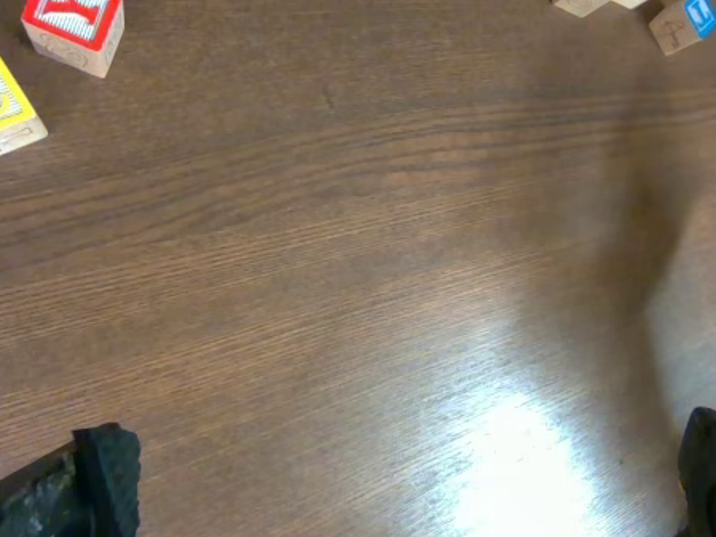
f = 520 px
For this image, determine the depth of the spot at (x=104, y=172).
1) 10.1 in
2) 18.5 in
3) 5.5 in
1) 10.1 in
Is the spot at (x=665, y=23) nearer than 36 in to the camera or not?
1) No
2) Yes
2) Yes
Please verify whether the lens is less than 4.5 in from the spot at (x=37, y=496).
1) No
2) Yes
2) Yes
